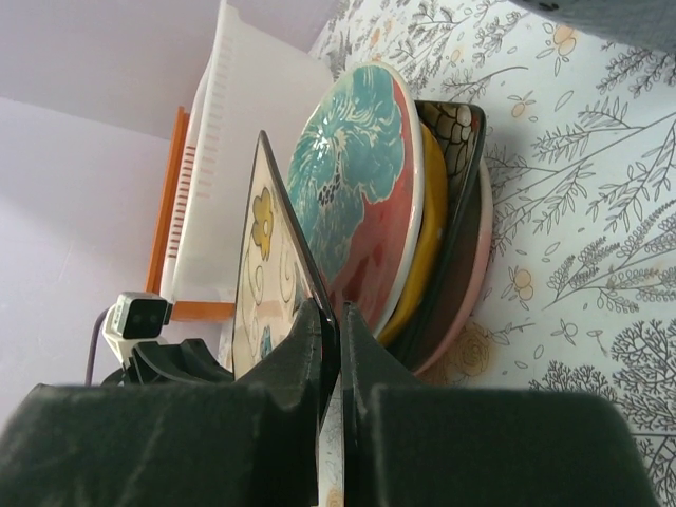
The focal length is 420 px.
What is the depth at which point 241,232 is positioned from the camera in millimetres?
398

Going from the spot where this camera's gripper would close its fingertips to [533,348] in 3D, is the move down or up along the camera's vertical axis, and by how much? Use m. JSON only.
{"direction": "down", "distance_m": 0.024}

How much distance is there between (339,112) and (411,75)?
0.266 feet

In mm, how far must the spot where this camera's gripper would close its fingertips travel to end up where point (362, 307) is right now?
103

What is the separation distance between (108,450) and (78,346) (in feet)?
3.149

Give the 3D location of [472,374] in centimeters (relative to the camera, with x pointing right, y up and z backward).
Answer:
(7.5, -6.5, -23.1)

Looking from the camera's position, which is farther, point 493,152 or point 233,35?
point 233,35

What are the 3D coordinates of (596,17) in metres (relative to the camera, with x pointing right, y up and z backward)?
(0.084, 0.079, -0.134)

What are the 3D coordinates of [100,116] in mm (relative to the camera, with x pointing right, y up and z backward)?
(-519, 309, -898)

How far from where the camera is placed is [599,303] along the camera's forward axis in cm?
17.4

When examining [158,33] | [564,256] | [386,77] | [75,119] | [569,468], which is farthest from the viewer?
[75,119]

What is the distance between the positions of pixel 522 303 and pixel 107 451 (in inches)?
8.26

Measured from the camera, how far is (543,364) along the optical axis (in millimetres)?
192

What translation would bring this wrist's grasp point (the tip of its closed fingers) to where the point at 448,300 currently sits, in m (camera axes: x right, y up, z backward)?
(0.063, -0.005, -0.085)

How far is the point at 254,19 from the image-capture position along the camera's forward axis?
1.998 ft

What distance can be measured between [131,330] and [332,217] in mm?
223

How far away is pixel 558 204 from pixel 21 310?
37.32 inches

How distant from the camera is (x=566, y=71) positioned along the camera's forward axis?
0.679ft

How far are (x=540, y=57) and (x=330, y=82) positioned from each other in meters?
0.299

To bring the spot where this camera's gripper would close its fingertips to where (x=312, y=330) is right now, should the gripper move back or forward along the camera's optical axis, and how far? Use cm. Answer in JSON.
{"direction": "back", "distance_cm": 3.7}

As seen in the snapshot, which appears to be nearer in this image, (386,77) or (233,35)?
(386,77)

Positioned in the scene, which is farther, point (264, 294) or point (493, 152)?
point (493, 152)

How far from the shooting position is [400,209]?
221mm

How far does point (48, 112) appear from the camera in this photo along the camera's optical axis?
0.878m

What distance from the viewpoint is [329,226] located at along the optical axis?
1.060 ft

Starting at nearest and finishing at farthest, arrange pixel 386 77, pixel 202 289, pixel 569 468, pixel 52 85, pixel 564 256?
1. pixel 569 468
2. pixel 564 256
3. pixel 386 77
4. pixel 202 289
5. pixel 52 85

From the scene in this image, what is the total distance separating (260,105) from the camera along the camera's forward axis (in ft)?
1.388
